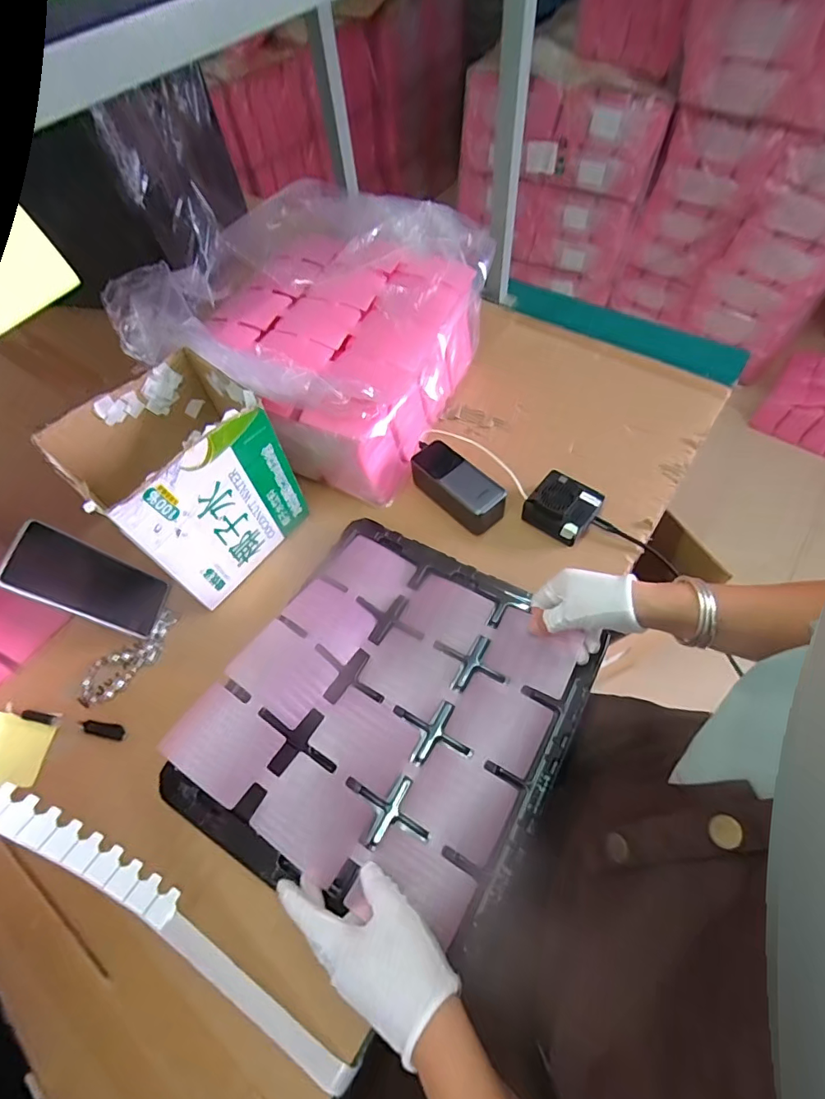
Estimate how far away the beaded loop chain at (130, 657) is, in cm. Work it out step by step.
Edge pixels: (77, 696), (176, 621)
Real span ≈ 14.2 cm
Span in pixels = √((176 − 77)² + (696 − 621)²) = 124 px
Focal length ≈ 480 px
Distance = focal length × real span / span in pixels = 480 × 14.2 / 124 = 55.0 cm
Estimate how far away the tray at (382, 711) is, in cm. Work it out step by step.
Edge pixels: (428, 545), (271, 886)
Real span ≈ 37.6 cm
Span in pixels = √((428 − 271)² + (886 − 545)²) = 375 px
Distance = focal length × real span / span in pixels = 480 × 37.6 / 375 = 48.1 cm
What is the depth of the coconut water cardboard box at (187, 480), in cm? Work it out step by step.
Edge pixels: (95, 396), (264, 560)
Real span ≈ 27.1 cm
Span in pixels = √((264 − 95)² + (560 − 396)²) = 235 px
Distance = focal length × real span / span in pixels = 480 × 27.1 / 235 = 55.4 cm
